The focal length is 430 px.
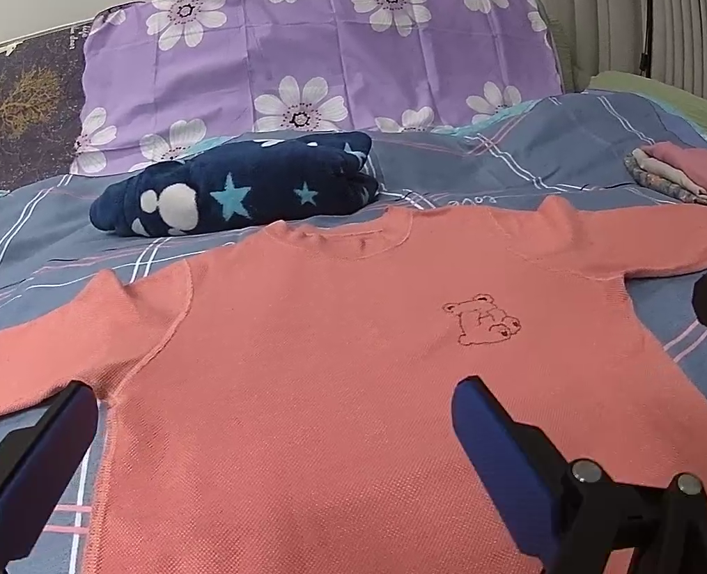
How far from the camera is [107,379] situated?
256mm

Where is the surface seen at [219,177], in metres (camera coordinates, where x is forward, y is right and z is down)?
(0.500, -0.162, -0.134)

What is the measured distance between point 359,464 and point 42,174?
45.40 inches

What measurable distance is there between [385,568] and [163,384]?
0.18 m

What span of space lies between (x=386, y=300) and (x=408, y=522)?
0.19 metres

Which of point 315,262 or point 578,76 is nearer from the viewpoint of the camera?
point 315,262

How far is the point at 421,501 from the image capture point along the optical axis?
19.3 centimetres

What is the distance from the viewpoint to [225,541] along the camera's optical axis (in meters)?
0.17

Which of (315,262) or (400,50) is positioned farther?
(400,50)

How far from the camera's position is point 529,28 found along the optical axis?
1157mm

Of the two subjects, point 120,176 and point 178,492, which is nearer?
point 178,492

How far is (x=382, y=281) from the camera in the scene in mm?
364

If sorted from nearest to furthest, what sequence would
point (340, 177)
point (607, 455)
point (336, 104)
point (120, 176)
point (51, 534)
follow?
1. point (51, 534)
2. point (607, 455)
3. point (340, 177)
4. point (120, 176)
5. point (336, 104)

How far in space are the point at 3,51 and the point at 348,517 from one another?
1.51 metres

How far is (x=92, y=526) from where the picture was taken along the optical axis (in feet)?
0.56

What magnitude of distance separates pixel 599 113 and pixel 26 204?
119.3cm

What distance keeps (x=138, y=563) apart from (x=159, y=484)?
1.95 inches

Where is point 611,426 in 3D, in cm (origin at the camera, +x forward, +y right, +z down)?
(21.8, 15.9, 8.4)

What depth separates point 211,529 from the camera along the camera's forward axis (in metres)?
0.18

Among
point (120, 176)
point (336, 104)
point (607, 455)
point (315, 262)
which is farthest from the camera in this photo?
point (336, 104)

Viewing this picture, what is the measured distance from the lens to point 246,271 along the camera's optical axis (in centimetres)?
37.7

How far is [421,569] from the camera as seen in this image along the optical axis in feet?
0.54

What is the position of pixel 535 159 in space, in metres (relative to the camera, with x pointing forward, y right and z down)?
(0.780, 0.370, -0.243)
